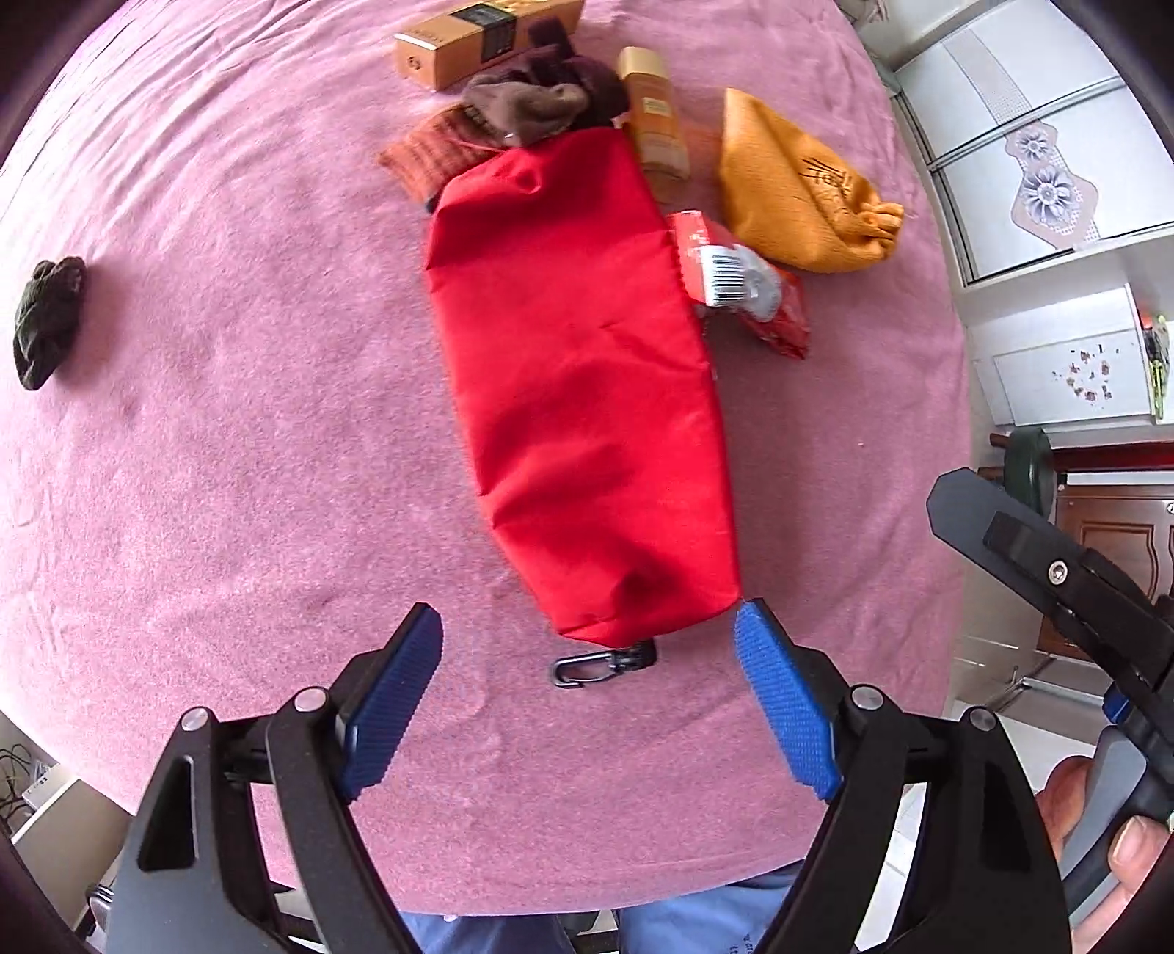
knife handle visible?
No

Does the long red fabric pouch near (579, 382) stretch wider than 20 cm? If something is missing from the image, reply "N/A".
No

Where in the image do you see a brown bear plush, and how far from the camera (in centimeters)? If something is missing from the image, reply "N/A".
N/A

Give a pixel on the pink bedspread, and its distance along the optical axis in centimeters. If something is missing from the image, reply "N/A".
(219, 456), 14 cm

